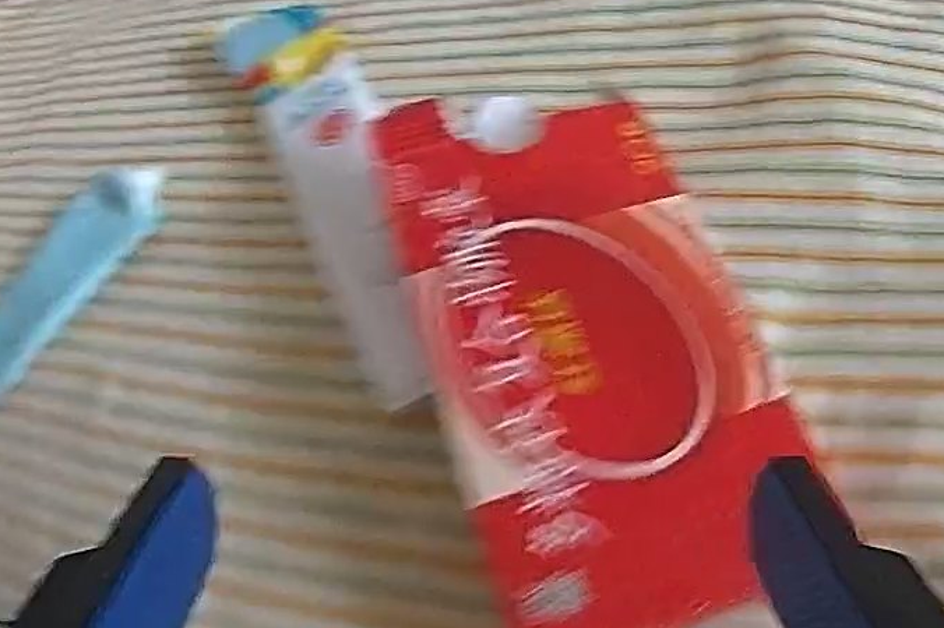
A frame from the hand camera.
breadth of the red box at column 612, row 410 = 0.07m.
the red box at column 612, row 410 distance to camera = 0.18m.
